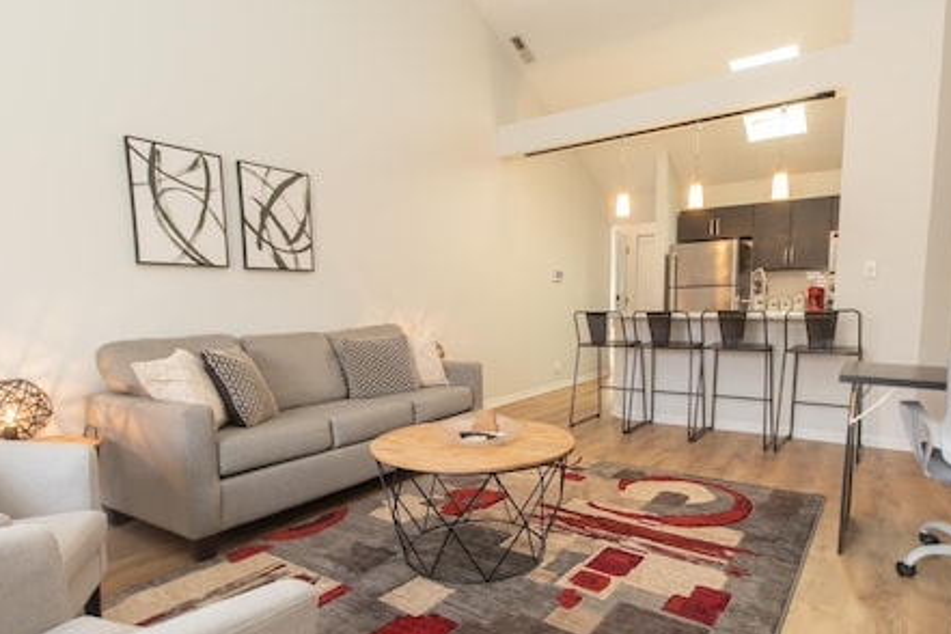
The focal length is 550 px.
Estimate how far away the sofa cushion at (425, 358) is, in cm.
373.8
